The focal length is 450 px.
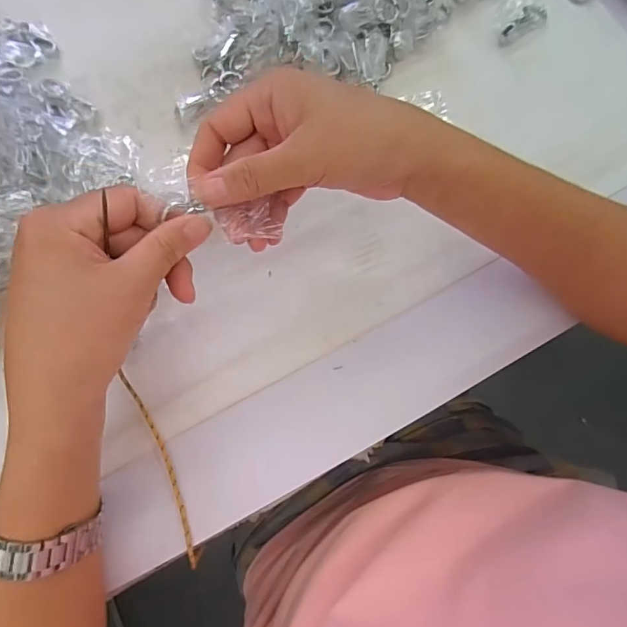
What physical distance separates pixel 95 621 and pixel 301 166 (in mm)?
309

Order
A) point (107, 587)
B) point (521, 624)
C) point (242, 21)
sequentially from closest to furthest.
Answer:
point (521, 624), point (107, 587), point (242, 21)

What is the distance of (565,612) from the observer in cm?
21.8

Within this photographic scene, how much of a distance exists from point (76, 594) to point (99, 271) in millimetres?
201

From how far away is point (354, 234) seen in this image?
36.7cm

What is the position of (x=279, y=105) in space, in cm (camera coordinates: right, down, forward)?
(-1.9, -11.9, 25.8)

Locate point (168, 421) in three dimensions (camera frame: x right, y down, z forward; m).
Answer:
(-0.105, 0.078, 0.329)

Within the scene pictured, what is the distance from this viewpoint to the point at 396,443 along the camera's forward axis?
0.485 metres

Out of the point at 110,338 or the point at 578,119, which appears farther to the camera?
the point at 578,119

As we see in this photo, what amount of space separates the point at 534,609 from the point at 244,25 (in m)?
0.467

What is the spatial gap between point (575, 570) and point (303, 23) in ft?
1.392

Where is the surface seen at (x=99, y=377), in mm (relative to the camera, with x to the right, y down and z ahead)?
(-118, 35, 250)

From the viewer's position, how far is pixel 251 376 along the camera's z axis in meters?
0.341

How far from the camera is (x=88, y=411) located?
0.249 meters

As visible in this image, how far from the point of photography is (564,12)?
16.48 inches

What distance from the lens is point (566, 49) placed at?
41.4 cm

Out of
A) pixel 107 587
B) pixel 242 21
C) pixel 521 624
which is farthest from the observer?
pixel 242 21

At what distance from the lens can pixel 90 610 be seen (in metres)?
0.285

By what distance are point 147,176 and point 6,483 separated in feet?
0.829

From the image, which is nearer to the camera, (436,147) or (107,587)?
(436,147)

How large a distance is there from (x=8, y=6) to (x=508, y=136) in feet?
1.583

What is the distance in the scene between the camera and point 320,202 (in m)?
0.375

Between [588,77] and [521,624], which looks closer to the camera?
[521,624]
